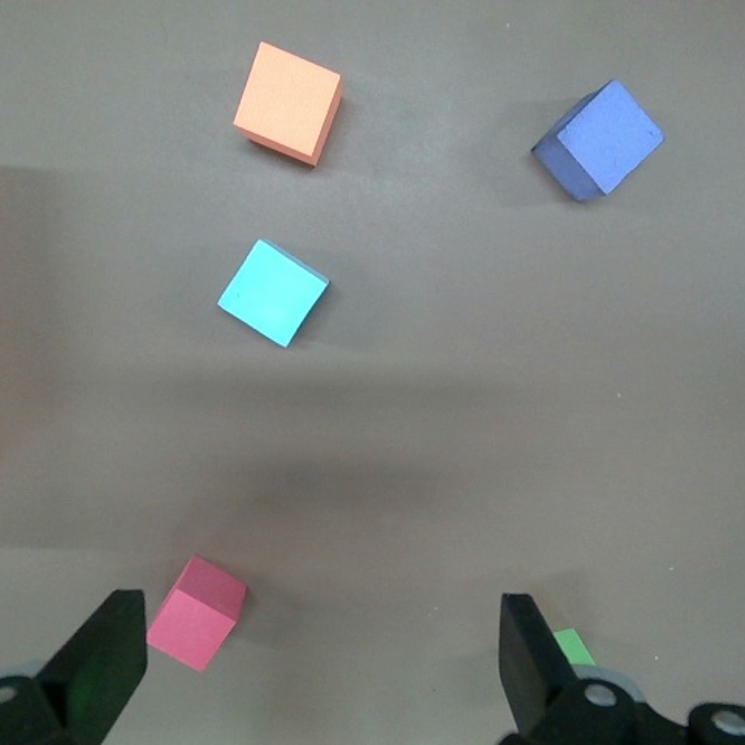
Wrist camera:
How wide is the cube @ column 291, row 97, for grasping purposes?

Width-wise, the cube @ column 291, row 97 comes in at 6.4 centimetres.

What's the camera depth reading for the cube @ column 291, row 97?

The cube @ column 291, row 97 sits 42.3 centimetres from the camera.

